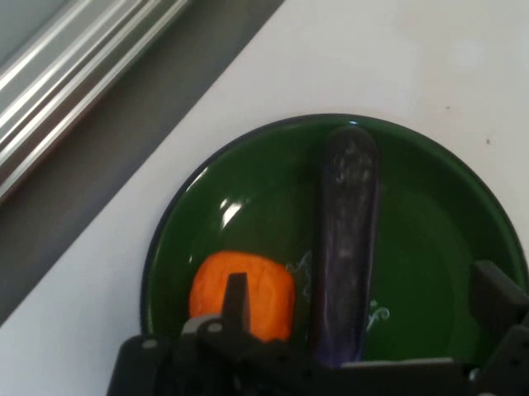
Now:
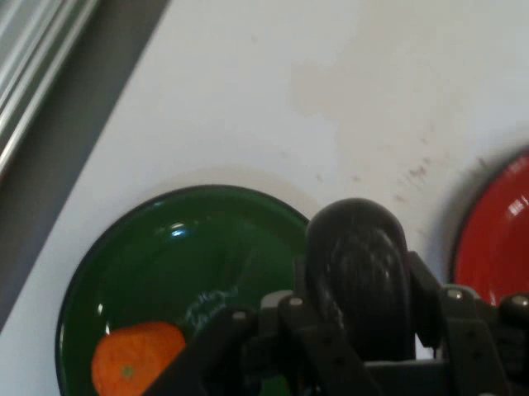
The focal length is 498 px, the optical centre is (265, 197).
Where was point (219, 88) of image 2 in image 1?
[383, 28]
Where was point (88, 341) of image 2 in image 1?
[182, 263]
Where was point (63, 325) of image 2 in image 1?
[161, 236]
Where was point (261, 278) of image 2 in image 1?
[400, 240]
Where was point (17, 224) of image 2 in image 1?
[115, 141]
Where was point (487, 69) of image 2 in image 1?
out of view
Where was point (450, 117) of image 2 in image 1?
out of view
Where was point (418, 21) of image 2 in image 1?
out of view
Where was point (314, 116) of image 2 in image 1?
[492, 75]
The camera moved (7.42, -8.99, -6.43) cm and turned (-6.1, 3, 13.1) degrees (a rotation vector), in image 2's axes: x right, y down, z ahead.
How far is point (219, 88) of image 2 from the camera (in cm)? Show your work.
Same point in image 1: (383, 28)
Lens distortion: small
With the camera's turn undone = (383, 28) rotated by (6.1, -3, -13.1) degrees = (312, -52)
Parallax in y = -52 - 88 = -140 px
Pixels from centre = -52 - 197 = -249 px
Depth = (focal length × move down - pixels from centre × move ahead) / parallax = (498 × (-8.99) - (-249) × (-6.43)) / (-140) = (-4477.02 - 1601.07) / (-140) = -6078.09 / (-140) = 43.4 cm
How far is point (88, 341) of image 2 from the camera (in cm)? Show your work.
Same point in image 1: (182, 263)
Lens distortion: small
With the camera's turn undone = (182, 263) rotated by (6.1, -3, -13.1) degrees = (167, 230)
Parallax in y = 230 - 341 = -111 px
Pixels from centre = 230 - 197 = 33 px
Depth = (focal length × move down - pixels from centre × move ahead) / parallax = (498 × (-8.99) - 33 × (-6.43)) / (-111) = (-4477.02 - (-212.19)) / (-111) = -4264.83 / (-111) = 38.4 cm
